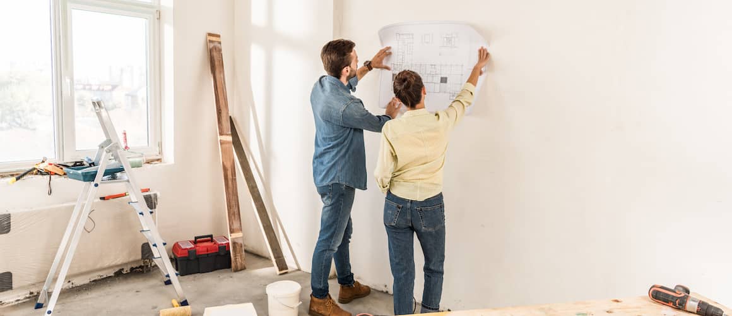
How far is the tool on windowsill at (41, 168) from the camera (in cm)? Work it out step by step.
Edge pixels: (8, 181), (64, 171)
Actual span: about 35.1 cm
Span in pixels = sqrt((64 - 8)^2 + (181 - 171)^2) = 57 px
Focal length: about 520 px
Distance from the camera = focal length * actual span / span in pixels = 520 * 35.1 / 57 = 320.2 cm
